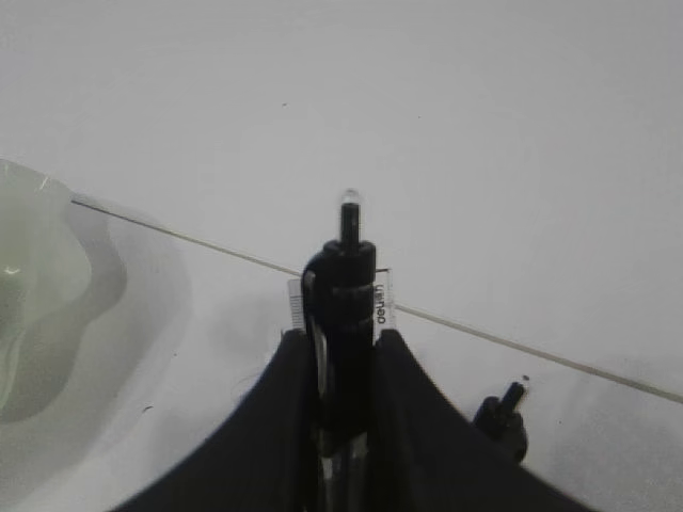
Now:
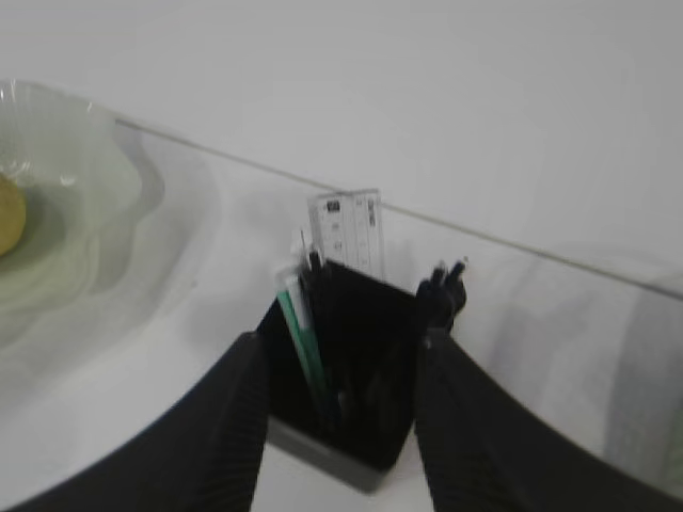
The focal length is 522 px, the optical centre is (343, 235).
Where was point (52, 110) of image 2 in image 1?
[0, 186]
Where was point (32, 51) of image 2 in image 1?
[0, 129]
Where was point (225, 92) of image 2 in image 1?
[212, 175]
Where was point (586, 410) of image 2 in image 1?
out of view
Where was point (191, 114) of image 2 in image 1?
[170, 198]
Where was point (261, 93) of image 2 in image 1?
[253, 177]
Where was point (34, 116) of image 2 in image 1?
out of view
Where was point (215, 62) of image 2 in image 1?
[203, 144]
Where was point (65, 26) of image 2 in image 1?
[42, 105]
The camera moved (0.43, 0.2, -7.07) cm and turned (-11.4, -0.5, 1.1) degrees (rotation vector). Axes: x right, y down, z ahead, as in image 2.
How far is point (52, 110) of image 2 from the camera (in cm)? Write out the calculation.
Same point in image 1: (0, 186)
Lens distortion: small
Without the rotation = (0, 186) rotated by (11.4, 0.5, -1.1) degrees = (-8, 85)
Shift in x = -8 - 52 = -60 px
Pixels from centre = -8 - 343 = -351 px
Depth = (focal length × move right - pixels from centre × move ahead) / shift = (522 × 0.43 - (-351) × (-7.07)) / (-60) = (224.46 - 2481.57) / (-60) = -2257.11 / (-60) = 37.6 cm
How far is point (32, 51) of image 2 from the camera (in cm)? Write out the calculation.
Same point in image 1: (0, 129)
Lens distortion: small
Without the rotation = (0, 129) rotated by (11.4, 0.5, -1.1) degrees = (-18, 23)
Shift in x = -18 - 32 = -50 px
Pixels from centre = -18 - 343 = -361 px
Depth = (focal length × move right - pixels from centre × move ahead) / shift = (522 × 0.43 - (-361) × (-7.07)) / (-50) = (224.46 - 2552.27) / (-50) = -2327.81 / (-50) = 46.6 cm
